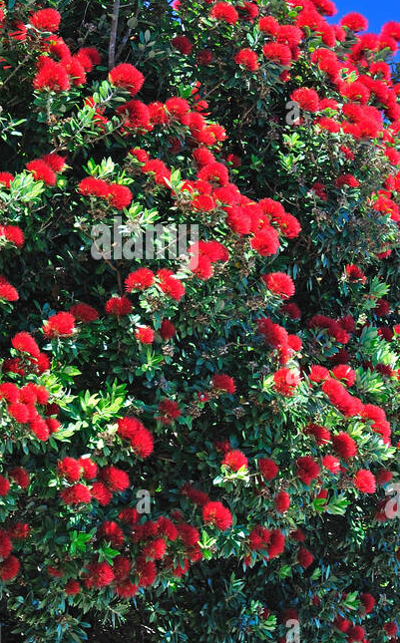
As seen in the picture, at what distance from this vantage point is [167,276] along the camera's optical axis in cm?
615

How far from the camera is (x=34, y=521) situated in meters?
6.22

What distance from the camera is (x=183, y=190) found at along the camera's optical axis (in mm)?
6448

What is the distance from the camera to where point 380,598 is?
9124mm

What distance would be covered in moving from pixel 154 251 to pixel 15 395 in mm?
1200

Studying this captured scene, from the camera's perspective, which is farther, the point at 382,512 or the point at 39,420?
the point at 382,512

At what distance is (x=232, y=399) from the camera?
6.93 meters

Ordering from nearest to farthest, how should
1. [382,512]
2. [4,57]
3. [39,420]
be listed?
1. [39,420]
2. [4,57]
3. [382,512]

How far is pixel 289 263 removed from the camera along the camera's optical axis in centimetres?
807

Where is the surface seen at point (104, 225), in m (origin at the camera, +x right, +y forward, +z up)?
(-0.56, 6.40, 0.56)

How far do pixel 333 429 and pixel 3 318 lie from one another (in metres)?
2.28

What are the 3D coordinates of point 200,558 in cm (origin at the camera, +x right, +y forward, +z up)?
(0, 665, -143)

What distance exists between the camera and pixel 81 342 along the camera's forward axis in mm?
6487

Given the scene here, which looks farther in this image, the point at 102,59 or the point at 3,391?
the point at 102,59

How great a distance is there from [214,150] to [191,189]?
4.69 feet

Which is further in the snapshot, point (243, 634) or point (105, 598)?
point (243, 634)

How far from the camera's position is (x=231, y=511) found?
6.71 meters

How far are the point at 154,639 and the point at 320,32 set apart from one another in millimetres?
4691

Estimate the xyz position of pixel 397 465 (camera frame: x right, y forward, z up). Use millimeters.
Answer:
(1508, 8489, -1097)

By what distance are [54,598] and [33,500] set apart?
0.66 m

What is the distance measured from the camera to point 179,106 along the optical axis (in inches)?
272

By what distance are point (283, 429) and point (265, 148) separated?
220 cm

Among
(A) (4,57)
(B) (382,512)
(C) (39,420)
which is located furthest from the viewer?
(B) (382,512)
